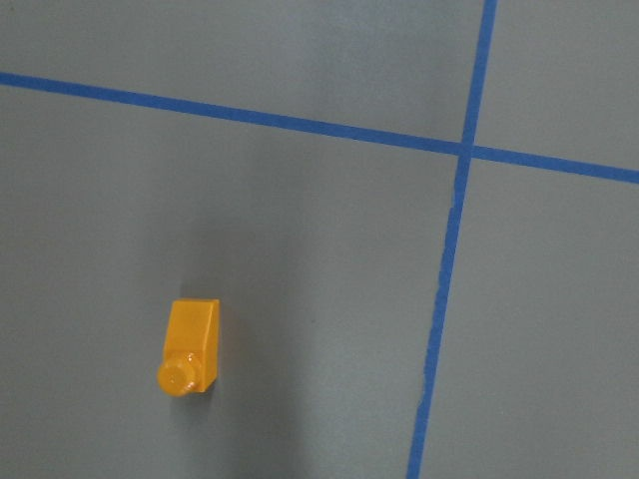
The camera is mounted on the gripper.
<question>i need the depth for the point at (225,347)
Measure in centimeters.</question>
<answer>It's roughly 37.0 centimeters from the lens.</answer>
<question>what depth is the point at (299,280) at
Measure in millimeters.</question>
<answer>I'd estimate 369 millimeters.</answer>
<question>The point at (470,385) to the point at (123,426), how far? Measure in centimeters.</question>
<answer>Somewhere around 28.1 centimeters.</answer>
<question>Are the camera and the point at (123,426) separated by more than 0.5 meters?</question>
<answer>nope</answer>
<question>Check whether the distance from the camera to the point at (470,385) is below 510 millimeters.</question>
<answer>yep</answer>
